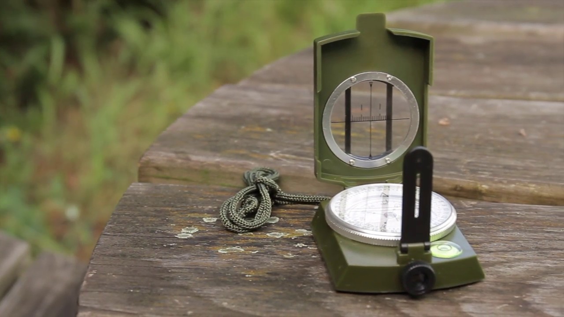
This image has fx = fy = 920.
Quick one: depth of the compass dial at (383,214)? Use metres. ~0.384 metres.
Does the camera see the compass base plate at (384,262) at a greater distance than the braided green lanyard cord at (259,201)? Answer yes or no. No.
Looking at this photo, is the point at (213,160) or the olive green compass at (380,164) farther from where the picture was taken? The point at (213,160).
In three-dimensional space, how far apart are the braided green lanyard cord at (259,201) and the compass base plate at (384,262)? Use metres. ~0.091 metres.
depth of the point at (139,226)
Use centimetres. ~40.9 centimetres.
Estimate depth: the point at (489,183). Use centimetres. ~44.6 centimetres.
